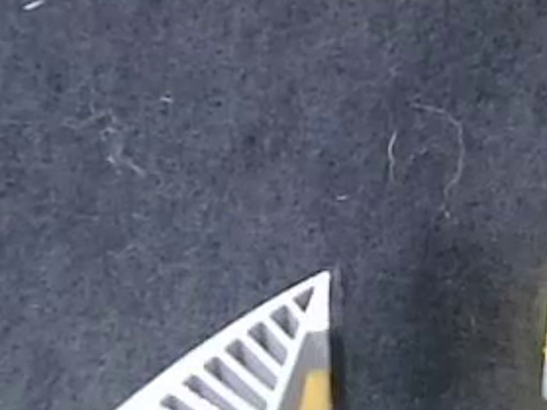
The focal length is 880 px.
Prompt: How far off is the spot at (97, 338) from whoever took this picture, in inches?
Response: 6.5 inches

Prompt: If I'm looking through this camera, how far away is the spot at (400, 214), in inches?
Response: 5.7 inches

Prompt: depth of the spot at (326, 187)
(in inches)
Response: 5.9 inches

